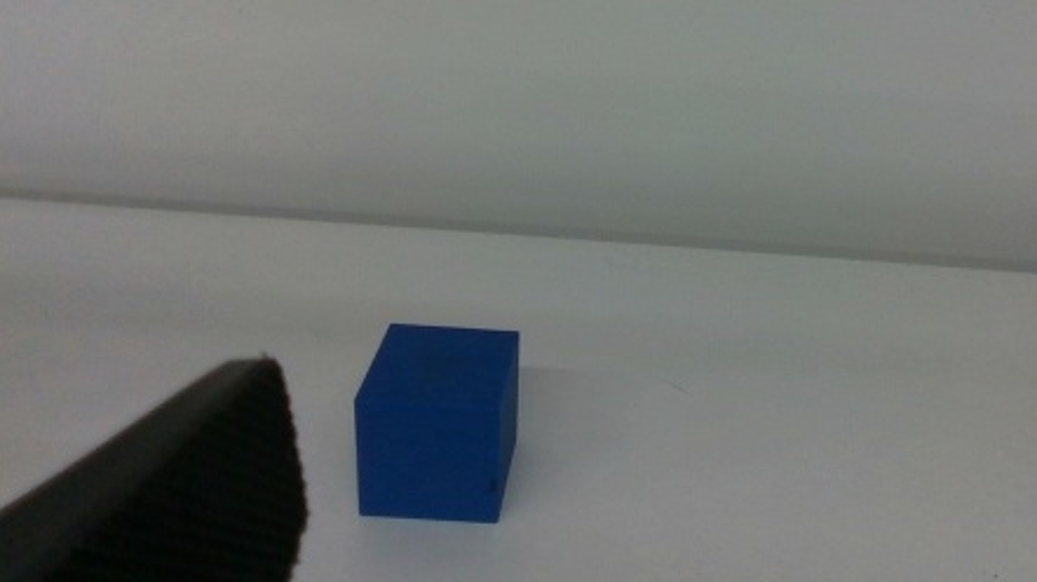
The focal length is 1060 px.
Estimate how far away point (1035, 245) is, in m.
0.673
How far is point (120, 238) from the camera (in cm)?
56.8
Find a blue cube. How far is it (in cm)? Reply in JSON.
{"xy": [439, 393], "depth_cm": 37.3}
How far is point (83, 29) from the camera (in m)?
0.615
